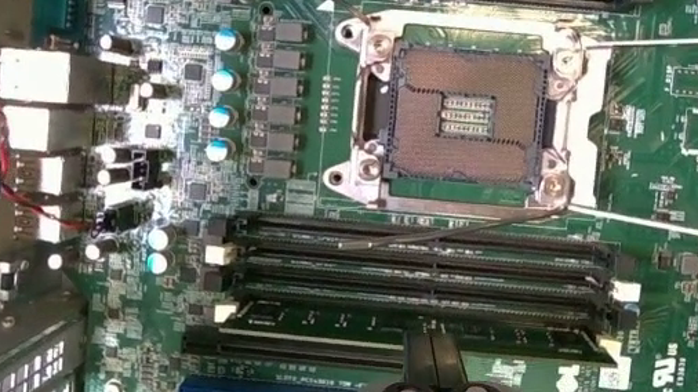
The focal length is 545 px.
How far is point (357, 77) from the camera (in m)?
0.204
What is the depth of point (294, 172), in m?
0.210
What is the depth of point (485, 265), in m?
0.208
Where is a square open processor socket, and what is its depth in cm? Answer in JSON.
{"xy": [455, 108], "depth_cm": 20.9}
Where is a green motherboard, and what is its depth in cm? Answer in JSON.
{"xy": [693, 130], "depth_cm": 20.7}
